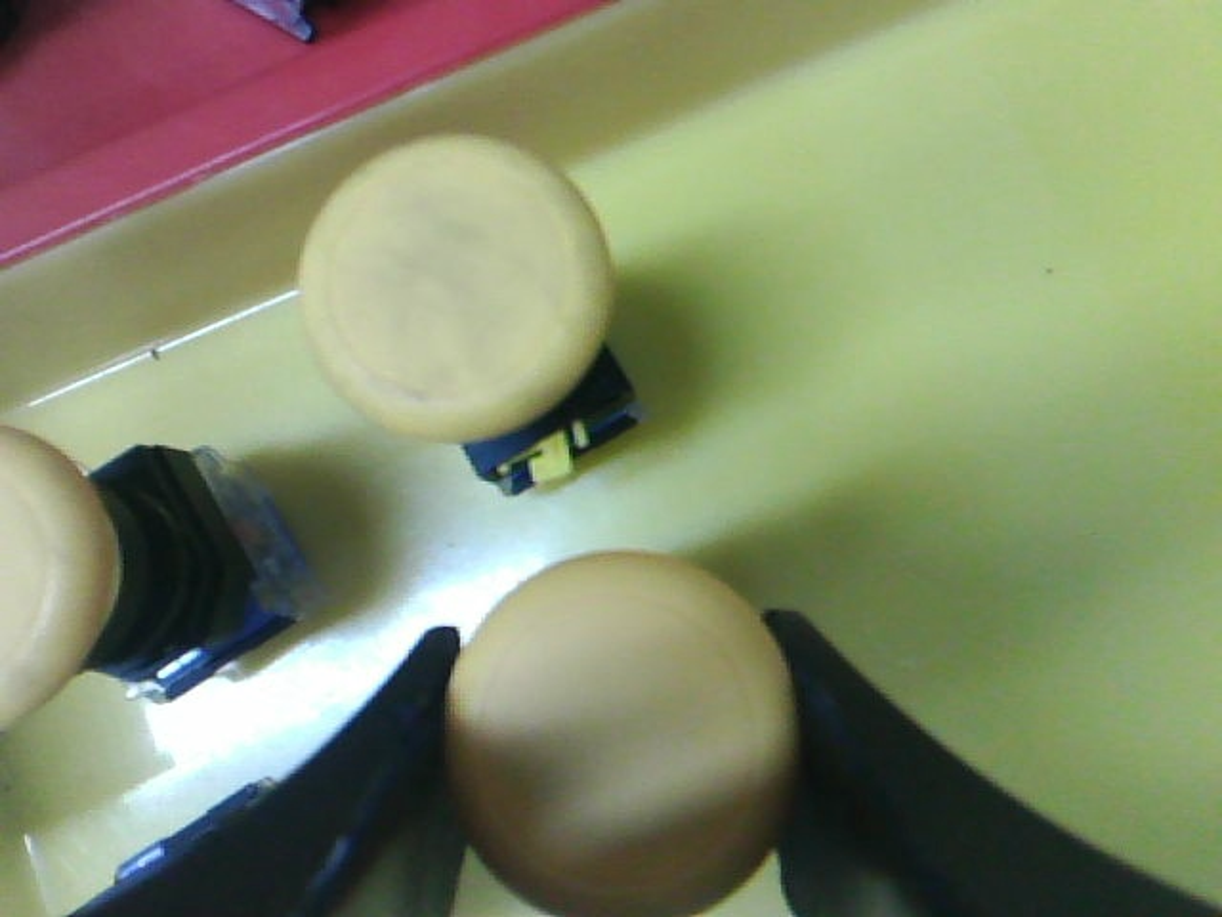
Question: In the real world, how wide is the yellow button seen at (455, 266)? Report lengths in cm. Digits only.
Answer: 3.7

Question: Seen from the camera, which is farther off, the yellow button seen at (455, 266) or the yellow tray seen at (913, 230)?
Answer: yellow tray

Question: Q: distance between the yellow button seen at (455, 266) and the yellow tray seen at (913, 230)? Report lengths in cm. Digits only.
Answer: 10.9

